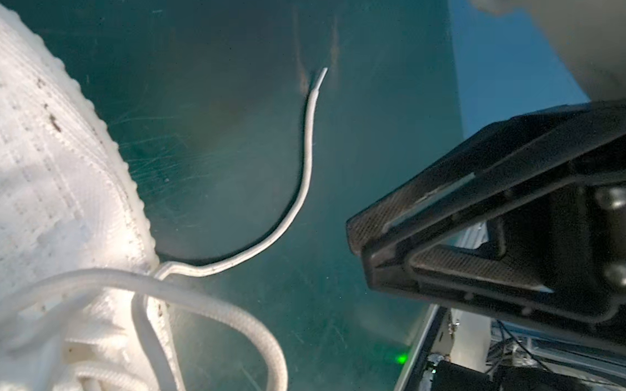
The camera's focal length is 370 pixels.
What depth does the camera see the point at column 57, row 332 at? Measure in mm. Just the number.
91
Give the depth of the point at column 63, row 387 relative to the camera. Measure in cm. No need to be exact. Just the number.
9
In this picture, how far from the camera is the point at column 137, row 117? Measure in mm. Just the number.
156
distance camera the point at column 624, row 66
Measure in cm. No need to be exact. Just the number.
14
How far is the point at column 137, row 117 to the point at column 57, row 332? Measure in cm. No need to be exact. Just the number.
10
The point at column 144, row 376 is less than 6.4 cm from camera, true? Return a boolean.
False
